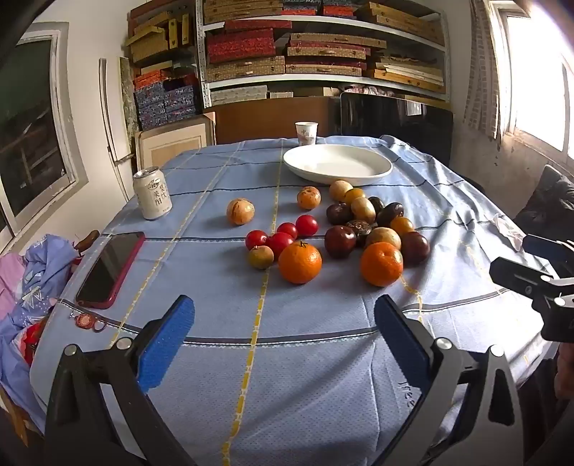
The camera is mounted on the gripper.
Taking depth into account, the surface at (269, 414) and the surface at (110, 247) are 356mm apart.
Taking depth into account, the surface at (281, 226) and the surface at (437, 204) are 332mm apart.
Taking depth into account, the surface at (353, 174) and the surface at (287, 114) are 1123mm apart.
The distance between the lens and the surface at (353, 174) is 485mm.
Relative to the camera, the surface at (110, 247) sits at a depth of 296mm.
Measured from the camera, the surface at (287, 114) is 1355mm away.
Looking at the surface at (437, 204) and the surface at (188, 241), the one further back is the surface at (437, 204).
The estimated depth of the surface at (281, 226) from the camera is 296mm.
